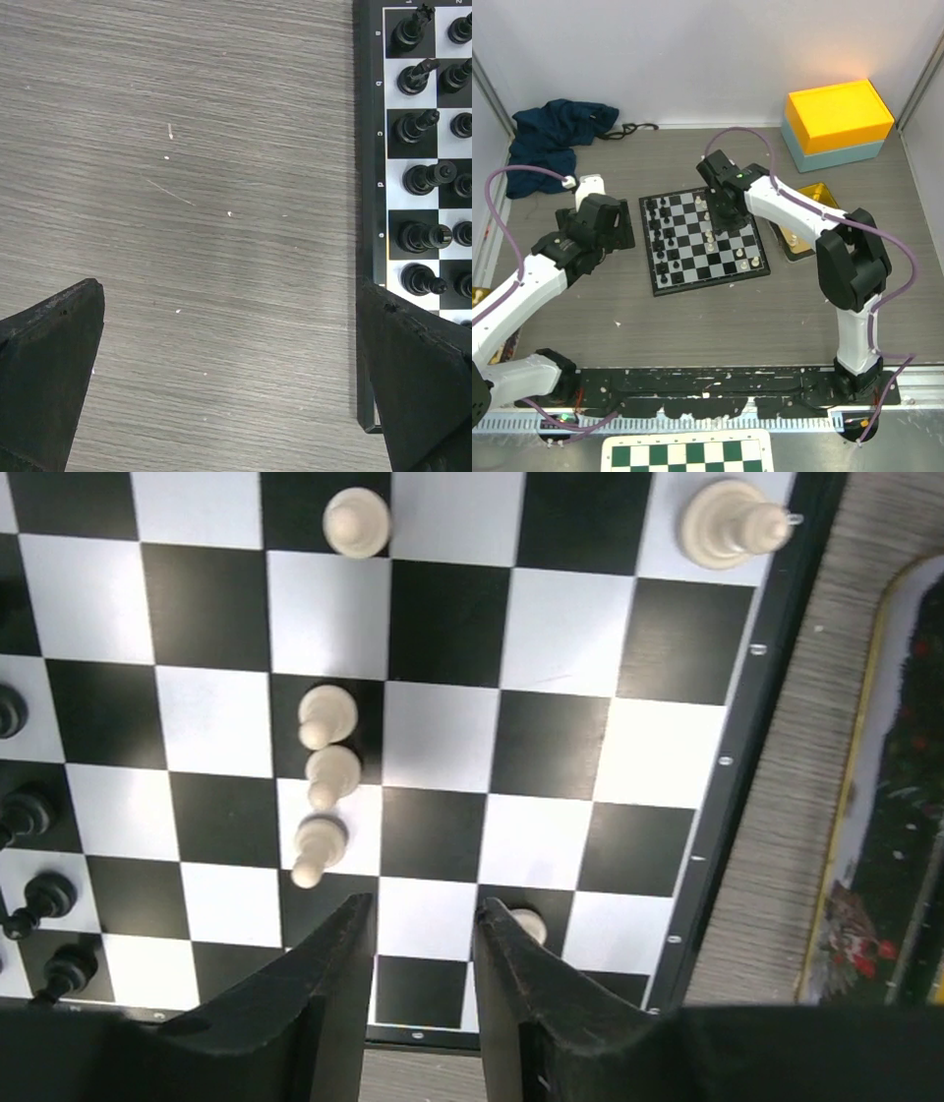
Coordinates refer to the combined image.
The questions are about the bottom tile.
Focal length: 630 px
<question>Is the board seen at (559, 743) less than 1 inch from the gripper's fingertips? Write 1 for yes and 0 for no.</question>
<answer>0</answer>
